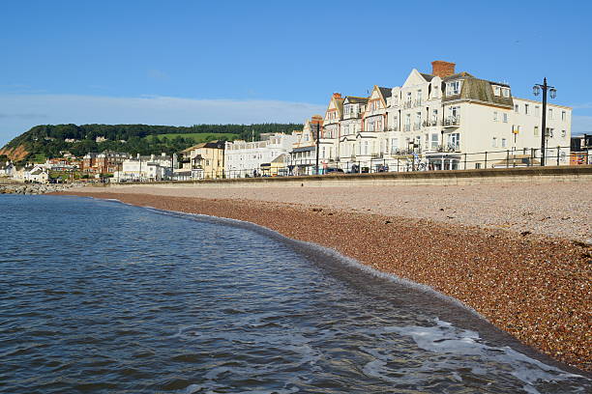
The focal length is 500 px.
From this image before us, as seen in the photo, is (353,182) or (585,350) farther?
(353,182)

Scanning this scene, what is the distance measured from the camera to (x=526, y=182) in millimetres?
25781

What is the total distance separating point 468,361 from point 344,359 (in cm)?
168

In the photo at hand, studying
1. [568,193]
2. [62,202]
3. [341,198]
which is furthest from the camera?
[62,202]

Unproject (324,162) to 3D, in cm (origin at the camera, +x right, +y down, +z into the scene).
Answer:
(413, -497, 7212)

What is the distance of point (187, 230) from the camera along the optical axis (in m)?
24.5

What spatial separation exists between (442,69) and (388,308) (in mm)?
54307

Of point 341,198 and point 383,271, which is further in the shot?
point 341,198

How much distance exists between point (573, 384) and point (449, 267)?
17.6 feet

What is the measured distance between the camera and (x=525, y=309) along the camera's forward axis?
26.6 ft

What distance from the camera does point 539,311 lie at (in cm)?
783

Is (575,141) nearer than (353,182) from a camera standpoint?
No

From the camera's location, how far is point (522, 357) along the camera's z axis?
22.2 feet

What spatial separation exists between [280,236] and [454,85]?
1565 inches

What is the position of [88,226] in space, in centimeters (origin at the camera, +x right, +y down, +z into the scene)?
(-1135, 161, 2725)

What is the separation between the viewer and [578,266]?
356 inches

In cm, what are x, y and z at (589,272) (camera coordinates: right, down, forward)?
(507, 131, 859)

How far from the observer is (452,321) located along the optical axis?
28.0 ft

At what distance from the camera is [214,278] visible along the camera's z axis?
12.3 metres

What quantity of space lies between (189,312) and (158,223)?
20346 millimetres

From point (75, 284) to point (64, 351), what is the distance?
4820mm

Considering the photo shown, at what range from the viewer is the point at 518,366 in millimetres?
6488

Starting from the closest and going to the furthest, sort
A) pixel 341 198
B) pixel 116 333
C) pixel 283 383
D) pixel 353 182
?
pixel 283 383 < pixel 116 333 < pixel 341 198 < pixel 353 182
